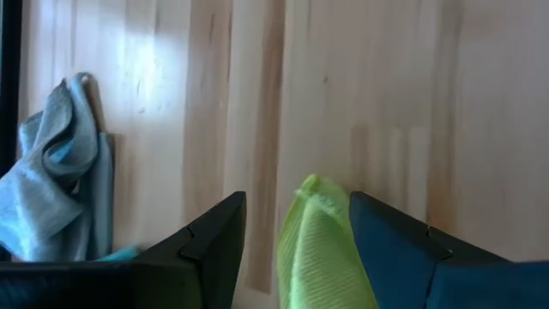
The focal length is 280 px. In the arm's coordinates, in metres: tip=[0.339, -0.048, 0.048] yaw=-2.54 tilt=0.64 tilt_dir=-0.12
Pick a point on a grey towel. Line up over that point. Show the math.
Grey towel: pixel (46, 204)
Where the gripper would land: (341, 196)
Gap right in the picture ≈ -0.255 m
Gap up in the picture ≈ -0.016 m
Picture right, in the arm's axes = (cos(yaw), sin(yaw)) = (cos(-2.54), sin(-2.54)) = (-0.824, -0.566)
Picture up, in the arm's axes = (-sin(yaw), cos(yaw)) = (0.566, -0.824)
Move = gap right · picture right + gap up · picture up = -0.255 · (-0.824, -0.566) + (-0.016) · (0.566, -0.824) = (0.201, 0.158) m
Target = tip + move = (0.339, -0.048) + (0.201, 0.158) = (0.540, 0.110) m
Length of the move = √(0.201² + 0.158²) = 0.256 m
Lined up to begin with (within 0.02 m)? 0.256 ≥ 0.02, so no
